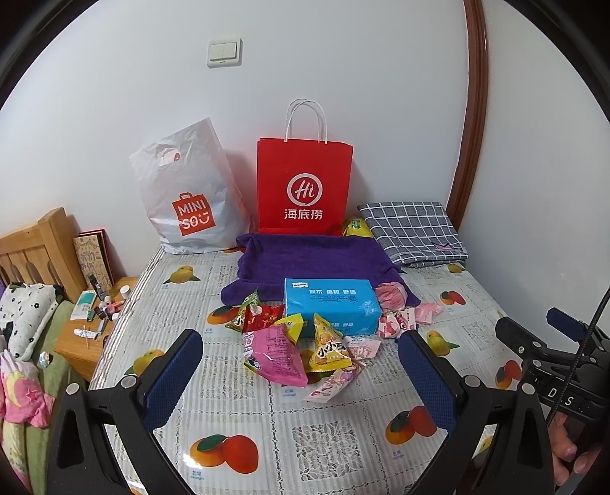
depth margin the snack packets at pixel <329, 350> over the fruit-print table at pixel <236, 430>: 3 in
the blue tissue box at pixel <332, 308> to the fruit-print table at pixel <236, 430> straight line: 9 in
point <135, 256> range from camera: 27 in
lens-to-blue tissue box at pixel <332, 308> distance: 14 in
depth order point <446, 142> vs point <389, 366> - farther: point <446, 142>
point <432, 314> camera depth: 16 in
